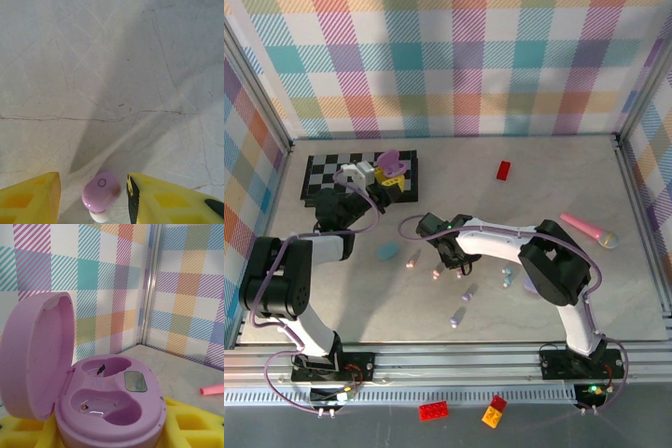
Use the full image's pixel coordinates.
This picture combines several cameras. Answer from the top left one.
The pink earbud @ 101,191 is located 0.6 cm from the end effector's fingertips.
